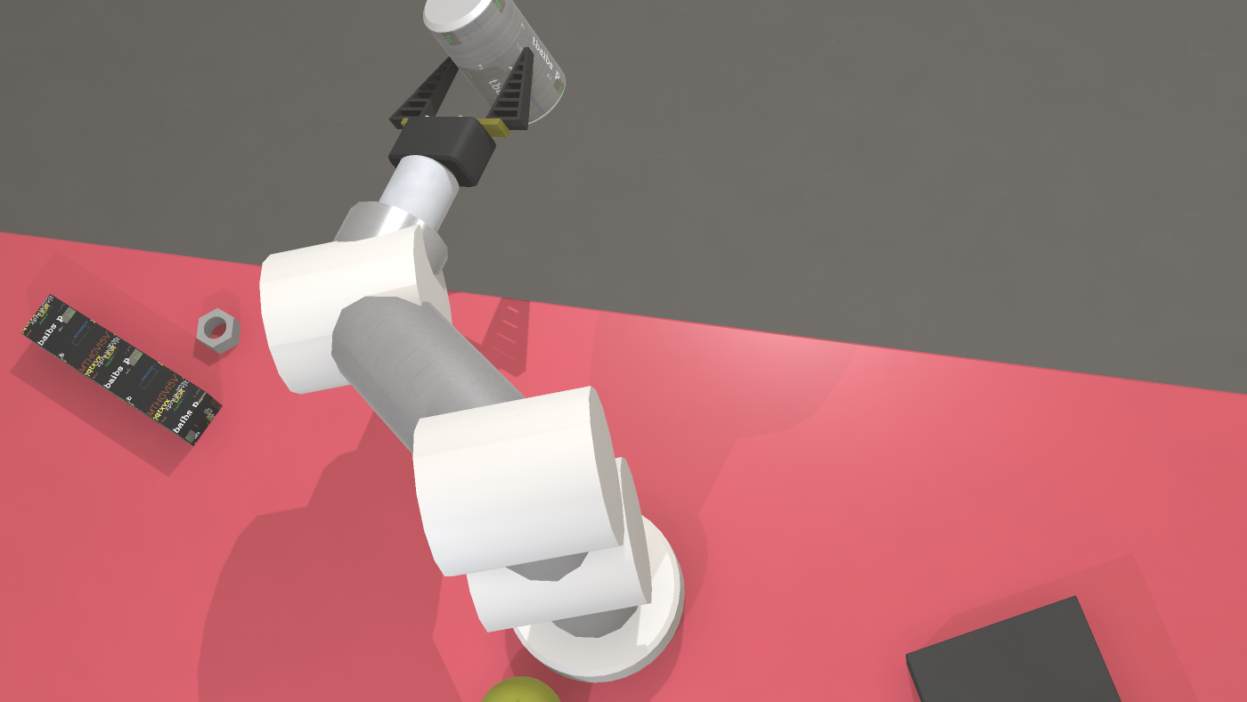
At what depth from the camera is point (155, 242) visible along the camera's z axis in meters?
2.416

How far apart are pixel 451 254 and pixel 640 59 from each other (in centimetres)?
38.6

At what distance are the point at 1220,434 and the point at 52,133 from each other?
180.7 cm

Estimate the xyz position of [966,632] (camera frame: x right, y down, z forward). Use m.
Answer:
(0.255, 0.209, 1.262)

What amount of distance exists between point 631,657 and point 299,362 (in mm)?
338

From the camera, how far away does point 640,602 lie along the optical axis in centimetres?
117.4

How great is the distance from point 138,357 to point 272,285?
29.7cm

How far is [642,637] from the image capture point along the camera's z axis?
4.279 feet

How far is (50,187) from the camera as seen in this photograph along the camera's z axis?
2478 millimetres

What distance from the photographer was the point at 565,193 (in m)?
2.338

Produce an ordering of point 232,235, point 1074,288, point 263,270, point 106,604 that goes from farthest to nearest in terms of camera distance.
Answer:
1. point 232,235
2. point 1074,288
3. point 106,604
4. point 263,270

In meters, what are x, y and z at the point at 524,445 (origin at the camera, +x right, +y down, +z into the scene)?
(-0.062, 0.059, 1.058)

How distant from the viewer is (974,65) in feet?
7.563

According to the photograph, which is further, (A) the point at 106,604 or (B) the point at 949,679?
(A) the point at 106,604

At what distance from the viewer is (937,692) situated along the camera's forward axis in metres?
1.249

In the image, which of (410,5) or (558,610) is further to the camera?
(410,5)

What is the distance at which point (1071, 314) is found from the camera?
2.161 m
